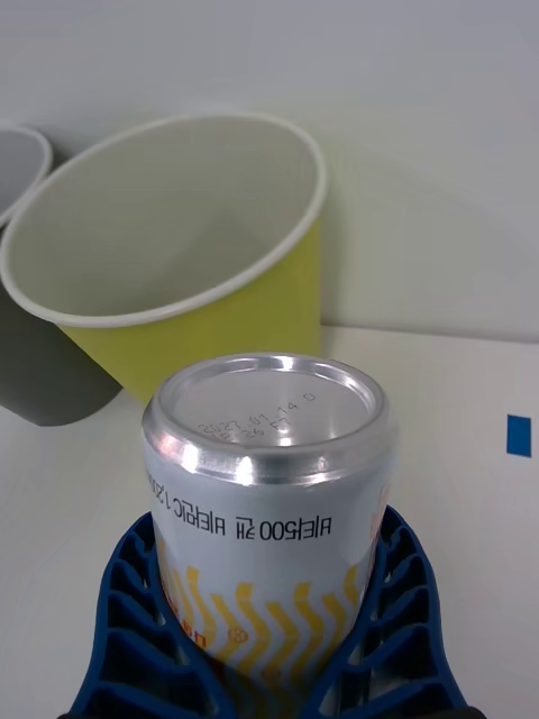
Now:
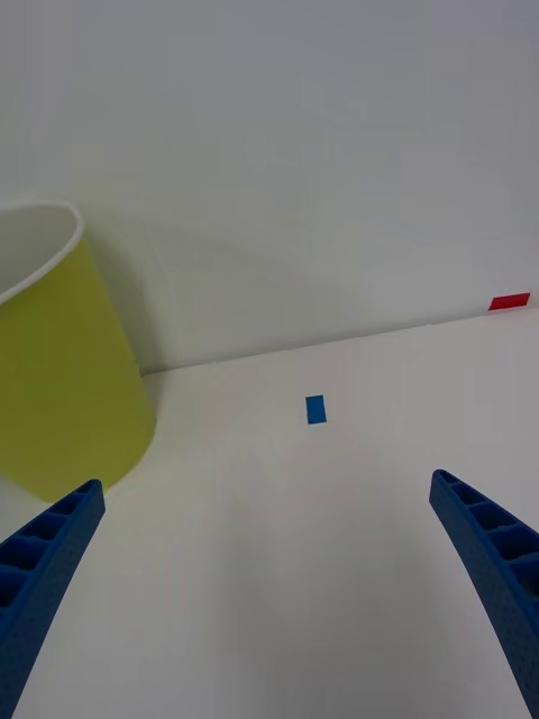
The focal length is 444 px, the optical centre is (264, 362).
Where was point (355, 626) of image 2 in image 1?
out of view
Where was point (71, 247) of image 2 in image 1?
[312, 217]
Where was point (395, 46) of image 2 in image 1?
out of view
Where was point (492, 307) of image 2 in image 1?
out of view
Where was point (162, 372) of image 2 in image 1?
[331, 328]
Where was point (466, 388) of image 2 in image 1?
out of view
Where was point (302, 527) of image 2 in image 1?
[483, 588]
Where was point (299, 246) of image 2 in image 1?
out of view
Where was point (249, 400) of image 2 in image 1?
[435, 397]
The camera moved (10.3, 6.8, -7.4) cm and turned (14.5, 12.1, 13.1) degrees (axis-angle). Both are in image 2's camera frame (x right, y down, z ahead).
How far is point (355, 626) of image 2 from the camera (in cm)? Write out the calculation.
Match in image 1: out of view, so can't triangulate
Estimated depth ~ 31.1 cm
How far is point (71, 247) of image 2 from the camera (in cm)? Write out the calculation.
Match in image 1: (312, 217)
Lens distortion: small
Corrected for the turn = (312, 217) rotated by (-14.5, -12.1, -13.1) degrees = (198, 337)
Disparity in x = 198 - 71 = 127 px
Pixels from centre = 198 - 264 = -66 px
Depth = (focal length * move right - pixels from centre * move ahead) / disparity = (444 * 10.3 - (-66) * (-7.4)) / 127 = (4573.2 - 488.4) / 127 = 4084.8 / 127 = 32.2 cm
